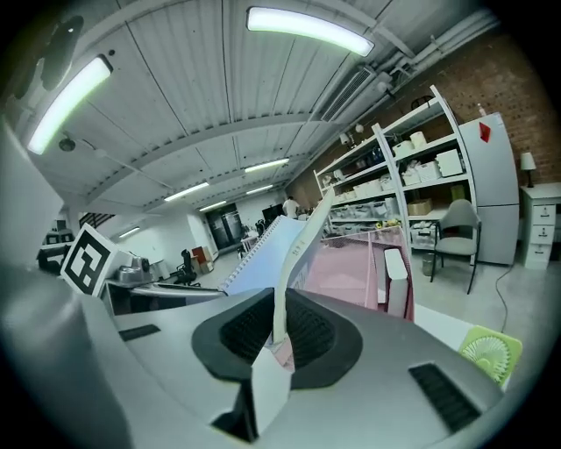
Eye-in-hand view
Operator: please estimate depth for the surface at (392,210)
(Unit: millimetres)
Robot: About 1624 millimetres
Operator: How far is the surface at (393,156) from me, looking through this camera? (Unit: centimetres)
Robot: About 137.5 centimetres
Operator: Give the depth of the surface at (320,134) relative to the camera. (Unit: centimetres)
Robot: About 308.1 centimetres
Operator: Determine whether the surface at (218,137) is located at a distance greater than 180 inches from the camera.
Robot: No
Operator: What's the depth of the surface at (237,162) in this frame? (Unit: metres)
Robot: About 3.348 metres
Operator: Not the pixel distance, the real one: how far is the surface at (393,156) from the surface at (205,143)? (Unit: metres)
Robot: About 2.855 metres
